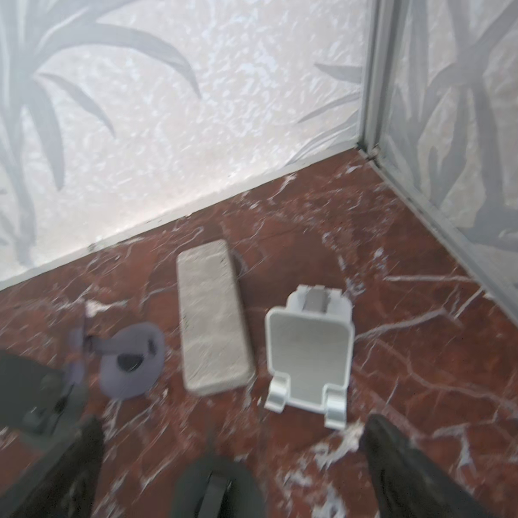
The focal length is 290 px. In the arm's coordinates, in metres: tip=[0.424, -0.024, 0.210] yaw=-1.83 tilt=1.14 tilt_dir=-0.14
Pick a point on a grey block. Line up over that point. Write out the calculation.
Grey block: at (219, 365)
Spot straight below the gripper: (293, 476)
Error right in the picture: about -0.057 m
Error up in the picture: about 0.080 m
Picture right, in the arm's axes = (cos(yaw), sin(yaw)) = (cos(-1.83), sin(-1.83)) = (-0.256, -0.967)
Picture up, in the arm's axes = (-sin(yaw), cos(yaw)) = (0.967, -0.256)
Move = error right * picture right + error up * picture up = -0.057 * (-0.256, -0.967) + 0.080 * (0.967, -0.256) = (0.092, 0.035) m
Target = tip + move = (0.424, -0.024) + (0.092, 0.035) = (0.516, 0.011) m
Distance to move = sqrt(0.092^2 + 0.035^2) = 0.098 m
Lined up before the move (within 0.02 m)? 0.098 >= 0.02, so no
